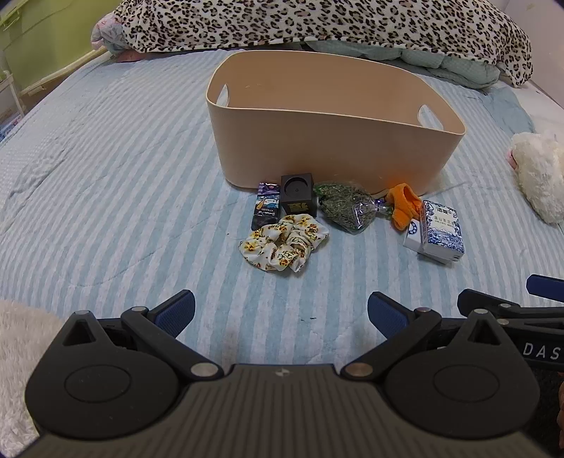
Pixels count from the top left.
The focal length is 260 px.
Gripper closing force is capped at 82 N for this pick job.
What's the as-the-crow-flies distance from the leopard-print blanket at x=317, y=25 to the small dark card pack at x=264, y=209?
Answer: They're about 63.0 centimetres apart.
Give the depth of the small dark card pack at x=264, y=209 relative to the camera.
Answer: Roughly 26.2 centimetres.
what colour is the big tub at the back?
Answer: The tub is beige.
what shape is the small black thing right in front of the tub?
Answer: roughly a cube
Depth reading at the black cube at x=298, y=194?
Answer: The black cube at x=298, y=194 sits about 26.4 centimetres away.
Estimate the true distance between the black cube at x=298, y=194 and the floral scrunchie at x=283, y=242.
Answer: I get 5.2 centimetres.
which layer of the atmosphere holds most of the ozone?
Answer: the stratosphere
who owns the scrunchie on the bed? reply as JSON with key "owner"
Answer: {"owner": "can't tell from the photo"}
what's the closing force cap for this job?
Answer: The closing force is capped at 82 N.
